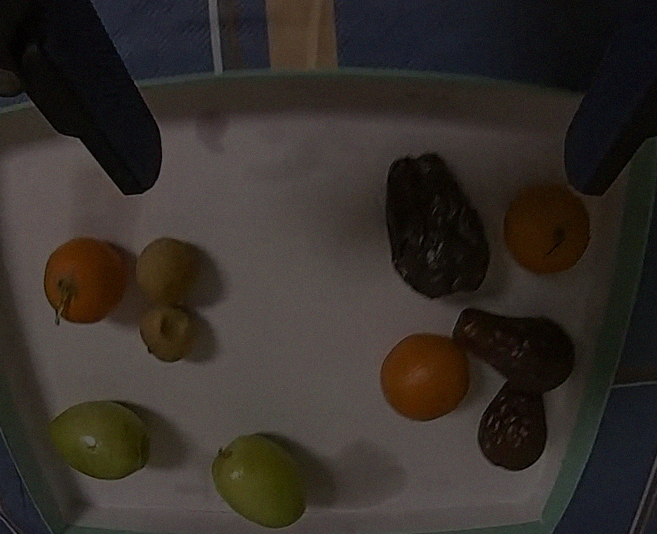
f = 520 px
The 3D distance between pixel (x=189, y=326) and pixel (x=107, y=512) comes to 14.7 cm.
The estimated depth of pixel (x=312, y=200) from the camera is 20.3 cm.
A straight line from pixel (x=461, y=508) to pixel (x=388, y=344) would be 11.7 cm long.
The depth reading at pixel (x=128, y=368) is 23.0 cm.
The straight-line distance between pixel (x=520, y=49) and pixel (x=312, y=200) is 10.3 cm.
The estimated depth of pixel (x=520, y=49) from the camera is 18.2 cm.
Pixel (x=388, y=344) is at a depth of 22.6 cm.
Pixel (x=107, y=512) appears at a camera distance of 25.9 cm.
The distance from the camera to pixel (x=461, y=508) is 26.1 cm.
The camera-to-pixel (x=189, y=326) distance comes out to 20.9 cm.
